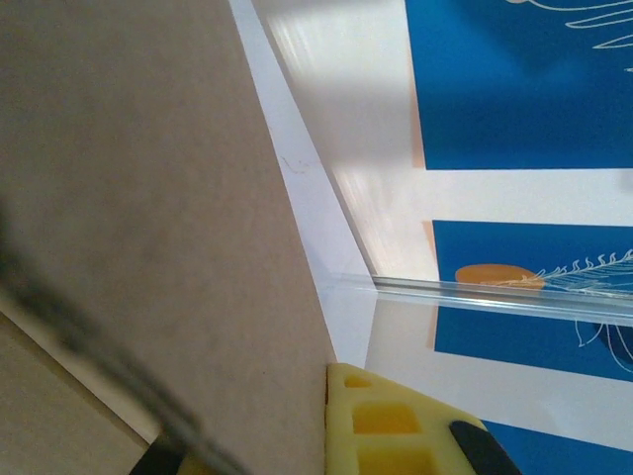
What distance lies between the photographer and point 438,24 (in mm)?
333

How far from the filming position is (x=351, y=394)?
0.242 ft

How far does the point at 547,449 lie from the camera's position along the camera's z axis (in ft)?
2.168

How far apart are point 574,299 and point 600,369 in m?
0.128

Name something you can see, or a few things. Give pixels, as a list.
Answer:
- cardboard (148, 198)

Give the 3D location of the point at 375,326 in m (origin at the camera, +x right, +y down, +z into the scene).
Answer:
(0.127, 0.195, 0.850)

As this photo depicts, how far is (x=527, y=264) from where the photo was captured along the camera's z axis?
2.194 ft

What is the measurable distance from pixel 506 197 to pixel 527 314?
36.5 centimetres

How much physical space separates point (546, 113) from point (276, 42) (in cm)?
27.9

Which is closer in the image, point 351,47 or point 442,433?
point 442,433

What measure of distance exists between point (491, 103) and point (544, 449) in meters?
0.608

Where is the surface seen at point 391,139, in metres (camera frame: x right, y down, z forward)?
(0.090, -0.118, 0.470)

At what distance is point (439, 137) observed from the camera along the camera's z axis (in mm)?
449

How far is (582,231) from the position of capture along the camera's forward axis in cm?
54.6

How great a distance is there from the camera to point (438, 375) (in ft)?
2.513

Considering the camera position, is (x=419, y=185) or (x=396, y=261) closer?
(x=419, y=185)

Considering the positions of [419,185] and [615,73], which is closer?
[615,73]

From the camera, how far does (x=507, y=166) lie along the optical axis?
1.533 ft
